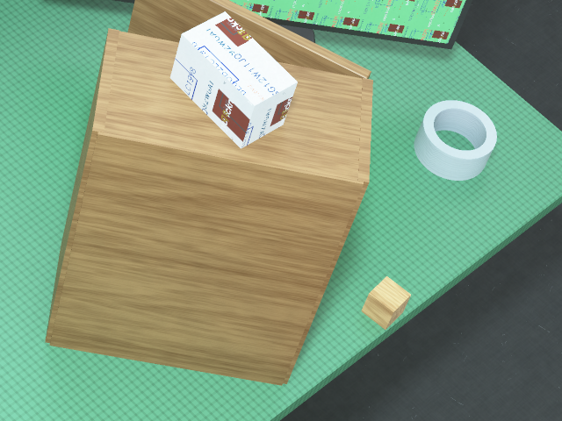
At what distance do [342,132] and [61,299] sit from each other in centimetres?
41.2

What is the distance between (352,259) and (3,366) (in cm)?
49.8

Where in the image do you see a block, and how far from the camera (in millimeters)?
(385,303), 2490 millimeters

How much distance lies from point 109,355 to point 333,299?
0.314m

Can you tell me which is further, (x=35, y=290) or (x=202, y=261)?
(x=35, y=290)

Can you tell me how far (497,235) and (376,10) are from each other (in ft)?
1.148

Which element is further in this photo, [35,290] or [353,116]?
[35,290]

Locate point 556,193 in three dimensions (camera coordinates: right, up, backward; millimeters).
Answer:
(385, 24, -2726)

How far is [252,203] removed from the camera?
215.1 centimetres

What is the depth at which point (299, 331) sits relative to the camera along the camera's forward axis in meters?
2.333

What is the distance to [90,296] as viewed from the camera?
7.558 feet

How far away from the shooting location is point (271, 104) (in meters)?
2.080

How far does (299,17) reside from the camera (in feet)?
8.783

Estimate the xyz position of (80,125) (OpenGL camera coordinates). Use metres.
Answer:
(-0.269, 0.113, -2.612)

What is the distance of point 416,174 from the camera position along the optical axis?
269.0 centimetres

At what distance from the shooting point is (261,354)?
2.376 meters

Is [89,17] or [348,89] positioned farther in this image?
[89,17]

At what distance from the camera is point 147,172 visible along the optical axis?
6.953 ft
